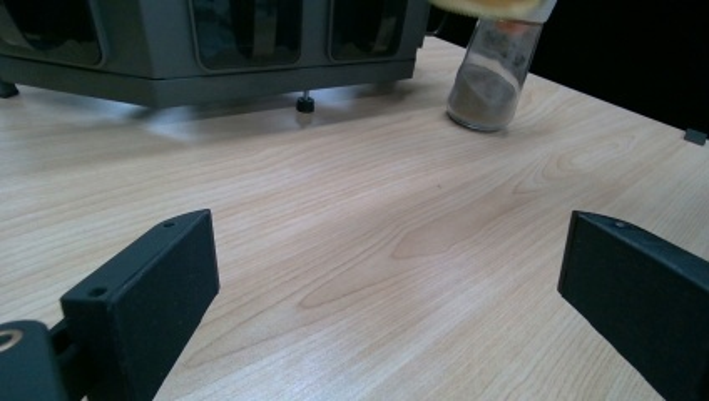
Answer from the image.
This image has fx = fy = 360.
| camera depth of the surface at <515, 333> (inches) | 6.3 |
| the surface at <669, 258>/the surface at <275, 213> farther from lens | surface at <275, 213> |
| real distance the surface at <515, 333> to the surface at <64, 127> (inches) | 12.0 |
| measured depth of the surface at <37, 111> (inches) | 10.2 |
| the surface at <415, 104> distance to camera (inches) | 15.0 |
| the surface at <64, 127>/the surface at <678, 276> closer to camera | surface at <678, 276> |
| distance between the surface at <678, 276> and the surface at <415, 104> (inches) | 13.4 |
